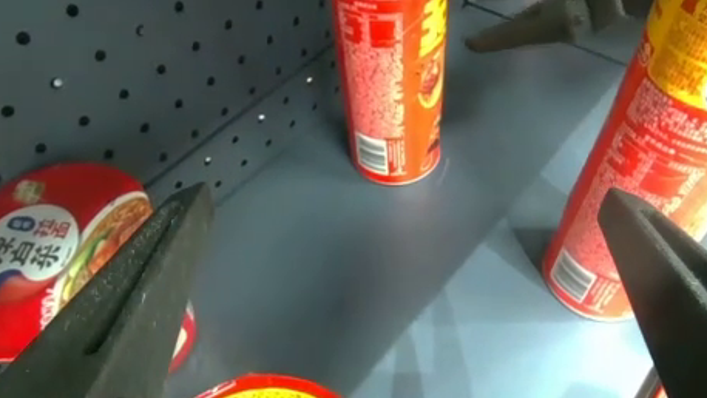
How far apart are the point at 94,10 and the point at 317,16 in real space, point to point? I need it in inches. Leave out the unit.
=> 6.1
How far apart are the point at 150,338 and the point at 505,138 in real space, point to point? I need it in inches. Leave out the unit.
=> 13.1
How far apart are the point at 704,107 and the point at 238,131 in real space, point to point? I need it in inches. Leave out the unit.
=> 10.7
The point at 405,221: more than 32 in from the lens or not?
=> no
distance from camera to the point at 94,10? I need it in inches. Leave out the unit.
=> 9.9
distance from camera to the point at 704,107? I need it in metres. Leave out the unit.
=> 0.177
